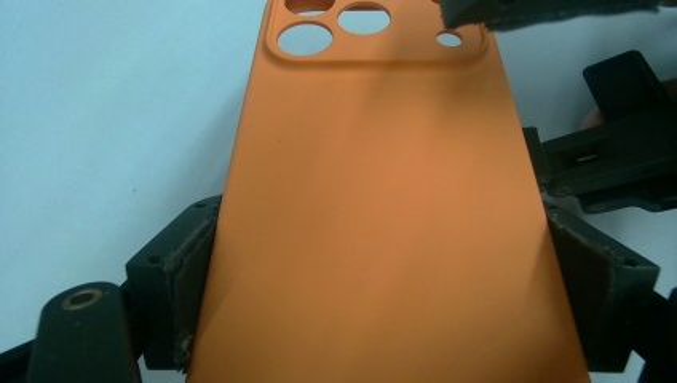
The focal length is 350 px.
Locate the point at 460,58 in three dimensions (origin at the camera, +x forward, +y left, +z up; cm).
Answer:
(8.6, -3.0, 3.3)

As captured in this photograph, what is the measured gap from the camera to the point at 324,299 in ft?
0.207

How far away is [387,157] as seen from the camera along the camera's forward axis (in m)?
0.076

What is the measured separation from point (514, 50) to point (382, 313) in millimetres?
210

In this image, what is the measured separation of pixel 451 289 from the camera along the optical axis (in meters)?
0.064

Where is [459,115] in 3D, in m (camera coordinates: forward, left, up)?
(0.080, -0.028, 0.018)

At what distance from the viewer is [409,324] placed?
0.061 metres

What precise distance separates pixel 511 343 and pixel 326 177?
4.6 cm

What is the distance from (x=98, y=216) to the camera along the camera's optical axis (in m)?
0.153

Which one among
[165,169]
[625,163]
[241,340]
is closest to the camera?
[241,340]

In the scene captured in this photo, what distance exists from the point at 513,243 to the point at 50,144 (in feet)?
0.658

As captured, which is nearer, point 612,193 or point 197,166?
point 612,193

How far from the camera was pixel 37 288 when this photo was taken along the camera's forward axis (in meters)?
0.139

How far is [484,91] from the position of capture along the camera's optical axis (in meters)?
0.083

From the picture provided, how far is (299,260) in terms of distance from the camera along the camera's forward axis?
0.218 feet

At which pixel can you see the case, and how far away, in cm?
(384, 198), 7.2 cm

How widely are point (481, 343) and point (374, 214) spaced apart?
3.0 cm

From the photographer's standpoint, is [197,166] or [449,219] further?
[197,166]
